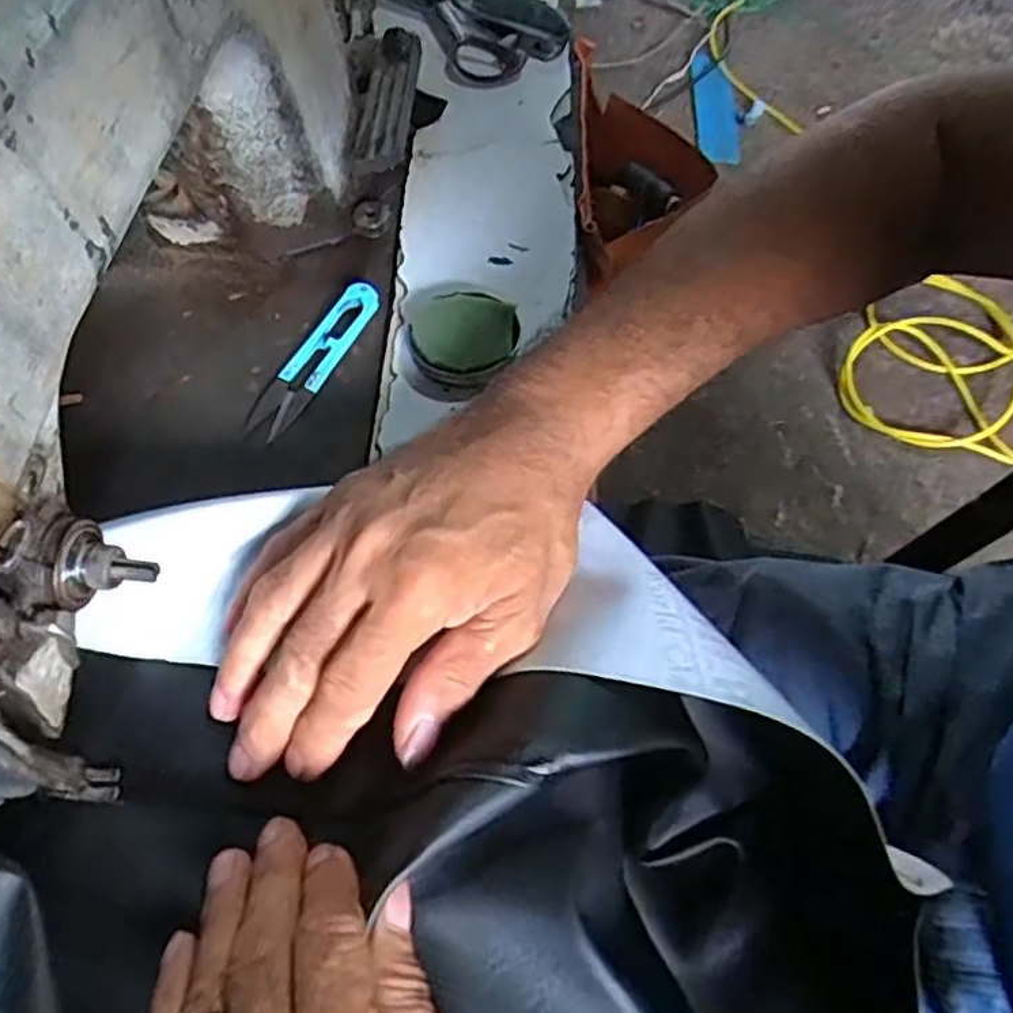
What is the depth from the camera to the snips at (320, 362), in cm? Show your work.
Edges: (370, 283), (245, 436)
Actual size parallel to the image plane ~ 10.1 cm
Size in pixels = sqrt((370 - 245)**2 + (436 - 283)**2) = 198 px
Focal length ~ 800 px
Distance = focal length * actual size / size in pixels = 800 * 10.1 / 198 = 40.8 cm
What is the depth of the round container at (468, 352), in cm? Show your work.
Edges: (403, 343), (519, 343)
Actual size parallel to the image plane ~ 5.7 cm
Size in pixels = 519 - 403 = 116 px
Distance = focal length * actual size / size in pixels = 800 * 5.7 / 116 = 39.3 cm
